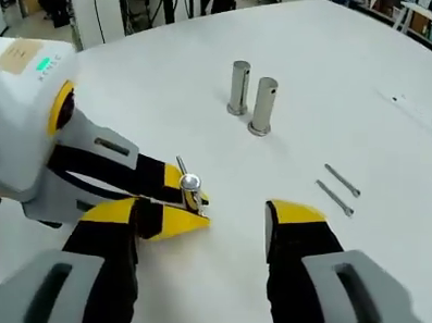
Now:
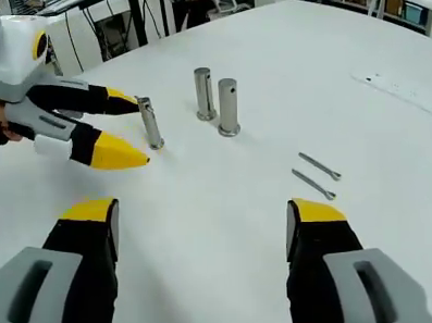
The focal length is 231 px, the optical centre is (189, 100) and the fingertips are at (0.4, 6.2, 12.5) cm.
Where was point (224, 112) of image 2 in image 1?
[258, 111]
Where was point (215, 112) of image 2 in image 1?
[247, 108]
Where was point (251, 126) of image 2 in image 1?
[281, 128]
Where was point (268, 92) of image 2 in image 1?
[298, 95]
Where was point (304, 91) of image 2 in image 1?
[333, 100]
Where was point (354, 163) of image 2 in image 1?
[372, 183]
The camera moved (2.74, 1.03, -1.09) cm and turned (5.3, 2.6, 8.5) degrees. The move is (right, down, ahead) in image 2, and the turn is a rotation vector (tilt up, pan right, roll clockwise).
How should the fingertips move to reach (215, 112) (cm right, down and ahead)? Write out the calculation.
Match in image 1: (247, 108)
Lens distortion: small
With the camera's turn undone = (247, 108) rotated by (-5.3, -2.6, -8.5) degrees = (238, 121)
Disparity in x = 238 - 215 = 23 px
Pixels from centre = 238 - 189 = 49 px
Depth = (focal length * move right - pixels from centre * move ahead) / disparity = (231 * 2.74 - 49 * (-1.09)) / 23 = (632.94 - (-53.41)) / 23 = 686.35 / 23 = 29.8 cm
Right of the camera = (x - centre x) * depth / focal length = (215 - 189) * 29.8 / 231 = 3.4 cm
Down from the camera = (y - centre y) * depth / focal length = (112 - 100) * 29.8 / 231 = 1.5 cm
Offset = (right, down, depth) - fingertips = (3.4, 1.5, 29.8) - (0.4, 6.2, 12.5) = (3.0, -4.7, 17.3) cm
Would the fingertips close on that exact spot? no
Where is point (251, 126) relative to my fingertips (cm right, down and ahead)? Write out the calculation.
Match in image 1: (281, 128)
Lens distortion: too large to triangulate
Depth ~ 27.1 cm
Right of the camera ~ 7.5 cm
Down from the camera ~ 3.1 cm
Offset = (right, down, depth) - fingertips = (7.5, 3.1, 27.1) - (0.4, 6.2, 12.5) = (7.1, -3.1, 14.6) cm
Would the fingertips close on that exact spot? no
